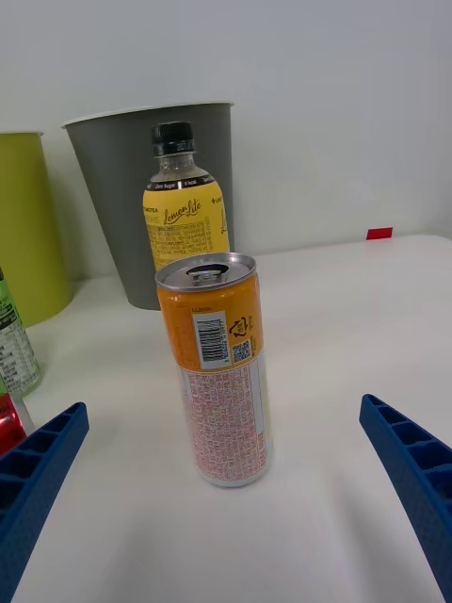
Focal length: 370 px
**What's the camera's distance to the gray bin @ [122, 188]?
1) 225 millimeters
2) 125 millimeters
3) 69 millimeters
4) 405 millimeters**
4

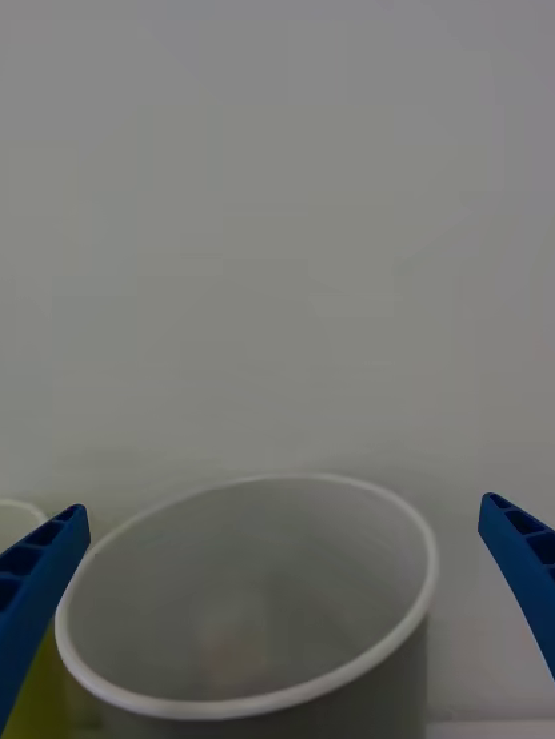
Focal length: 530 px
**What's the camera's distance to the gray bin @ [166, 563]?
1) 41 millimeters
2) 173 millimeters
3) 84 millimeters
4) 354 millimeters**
4

